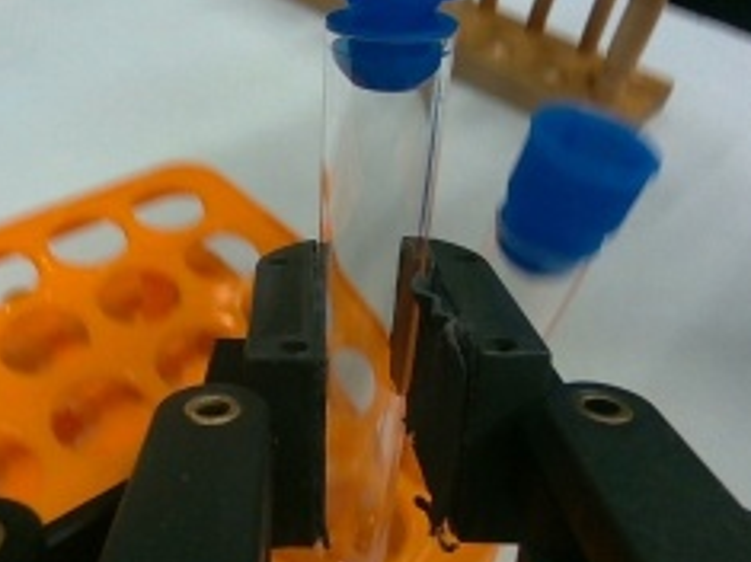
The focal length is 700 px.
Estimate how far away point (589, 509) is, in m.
0.060
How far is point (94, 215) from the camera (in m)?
0.170
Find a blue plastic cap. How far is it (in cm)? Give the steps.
Location: (586, 170)
Edges: (515, 166), (621, 219)
Span in pixels = √((621 − 515)² + (219 − 166)²) = 119 px
Actual span ≈ 1.4 cm
Distance from the camera = focal length × actual span ÷ span in pixels = 700 × 1.4 ÷ 119 = 8.2 cm
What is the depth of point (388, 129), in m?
0.064
